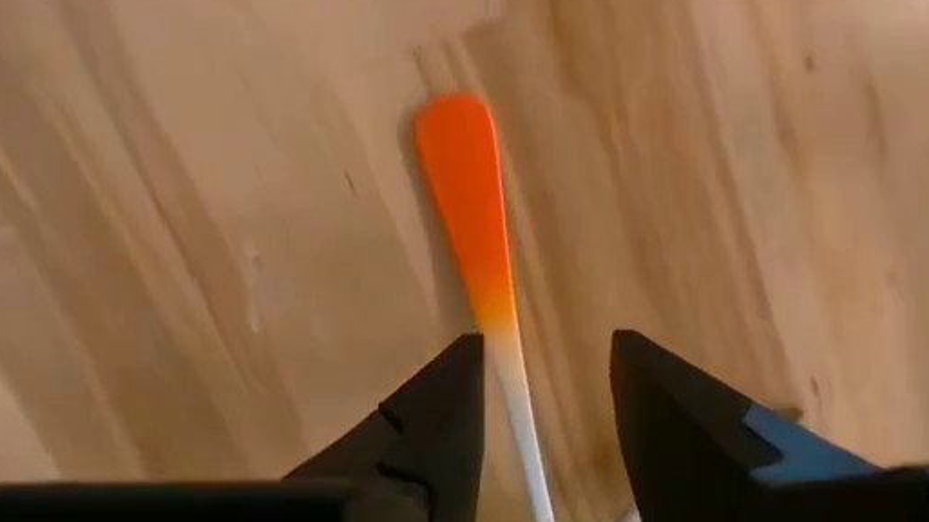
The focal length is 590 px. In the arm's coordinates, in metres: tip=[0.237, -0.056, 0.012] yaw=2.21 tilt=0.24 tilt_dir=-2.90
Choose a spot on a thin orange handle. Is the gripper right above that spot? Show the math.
Thin orange handle: pixel (482, 247)
Spot straight below the gripper: (530, 321)
Offset right in the image ≈ -0.010 m
Offset up in the image ≈ 0.018 m
Image right, in the arm's axes = (cos(yaw), sin(yaw)) = (cos(2.21), sin(2.21)) = (-0.597, 0.803)
Image up, in the arm's axes = (-sin(yaw), cos(yaw)) = (-0.803, -0.597)
Move = offset right × image right + offset up × image up = -0.010 × (-0.597, 0.803) + 0.018 × (-0.803, -0.597) = (-0.008, -0.019) m
New position = tip + move = (0.237, -0.056) + (-0.008, -0.019) = (0.229, -0.075) m
Distance to move = √((-0.008)² + (-0.019)²) = 0.021 m
Lined up (within 0.02 m)? 0.021 ≥ 0.02, so no
